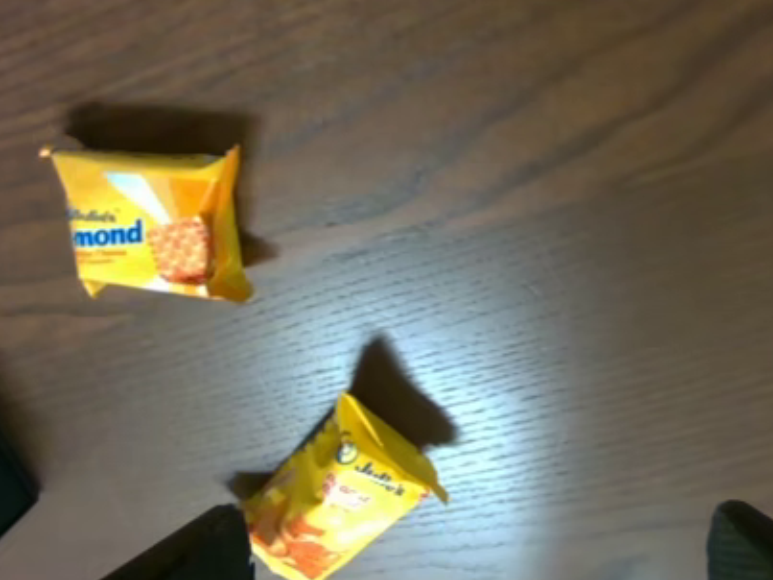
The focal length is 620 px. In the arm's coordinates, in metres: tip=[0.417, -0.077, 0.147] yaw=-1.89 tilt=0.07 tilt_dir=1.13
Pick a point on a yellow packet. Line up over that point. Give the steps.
Yellow packet: at (150, 202)
Where the gripper would land: (501, 244)
Error right in the picture ≈ -0.123 m
Error up in the picture ≈ 0.019 m
Picture right, in the arm's axes = (cos(yaw), sin(yaw)) = (cos(-1.89), sin(-1.89)) = (-0.314, -0.949)
Picture up, in the arm's axes = (-sin(yaw), cos(yaw)) = (0.949, -0.314)
Move = error right × picture right + error up × picture up = -0.123 × (-0.314, -0.949) + 0.019 × (0.949, -0.314) = (0.057, 0.111) m
Goal = tip + move = (0.417, -0.077) + (0.057, 0.111) = (0.474, 0.034) m
Distance to move = √(0.057² + 0.111²) = 0.125 m
Lined up before moving (within 0.02 m)? 0.125 ≥ 0.02, so no
